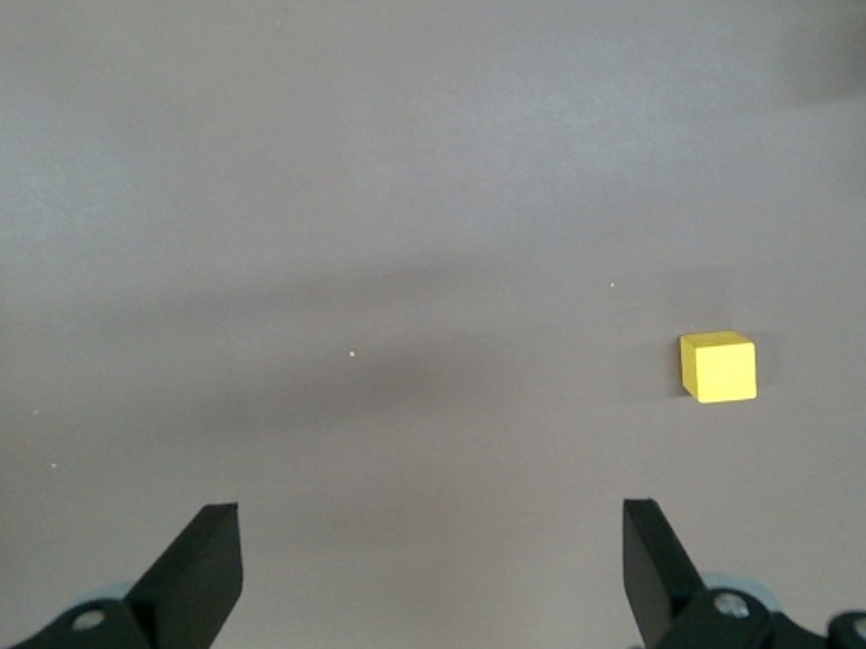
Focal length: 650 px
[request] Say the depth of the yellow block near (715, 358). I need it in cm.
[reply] 54.9
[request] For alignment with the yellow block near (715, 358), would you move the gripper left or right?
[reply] right
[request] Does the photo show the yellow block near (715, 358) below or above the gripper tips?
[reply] above
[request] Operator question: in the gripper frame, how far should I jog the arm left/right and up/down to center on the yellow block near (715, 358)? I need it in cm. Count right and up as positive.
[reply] (21.8, -5.4)
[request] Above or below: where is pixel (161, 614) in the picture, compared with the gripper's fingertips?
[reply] below
